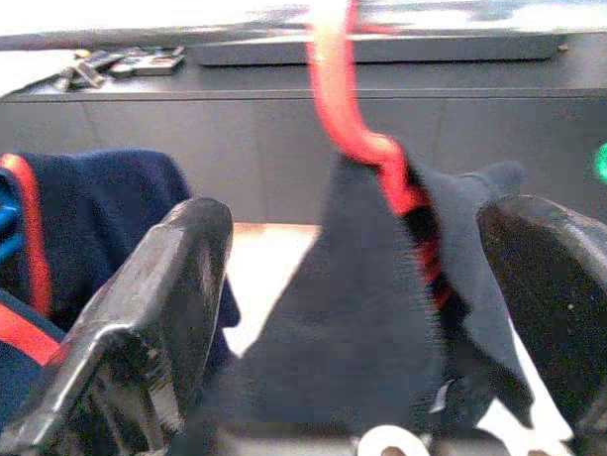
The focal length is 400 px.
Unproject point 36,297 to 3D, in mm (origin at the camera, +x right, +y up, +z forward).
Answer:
(-141, -37, 208)

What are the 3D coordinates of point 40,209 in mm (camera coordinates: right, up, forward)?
(-140, 10, 209)

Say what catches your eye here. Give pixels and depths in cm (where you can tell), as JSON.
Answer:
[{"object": "red hanger", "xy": [338, 93]}, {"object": "dark garment", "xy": [377, 321], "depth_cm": 10.3}]

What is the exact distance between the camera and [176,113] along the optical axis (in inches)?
32.70

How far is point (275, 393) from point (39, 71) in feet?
3.681

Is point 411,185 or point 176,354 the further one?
point 411,185

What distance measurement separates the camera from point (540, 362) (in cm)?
7.9

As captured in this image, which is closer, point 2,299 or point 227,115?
point 2,299

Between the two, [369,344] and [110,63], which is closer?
[369,344]

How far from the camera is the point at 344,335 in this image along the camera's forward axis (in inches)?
4.20

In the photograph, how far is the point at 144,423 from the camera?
0.201ft

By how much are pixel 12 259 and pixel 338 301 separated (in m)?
0.190

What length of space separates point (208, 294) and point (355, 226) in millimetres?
44

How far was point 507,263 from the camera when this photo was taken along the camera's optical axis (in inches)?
3.52

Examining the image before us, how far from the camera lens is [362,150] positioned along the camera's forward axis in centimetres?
9.8

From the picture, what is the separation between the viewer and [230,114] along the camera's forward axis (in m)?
0.818

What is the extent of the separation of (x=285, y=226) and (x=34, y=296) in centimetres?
76.9

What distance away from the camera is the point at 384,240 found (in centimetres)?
10.4
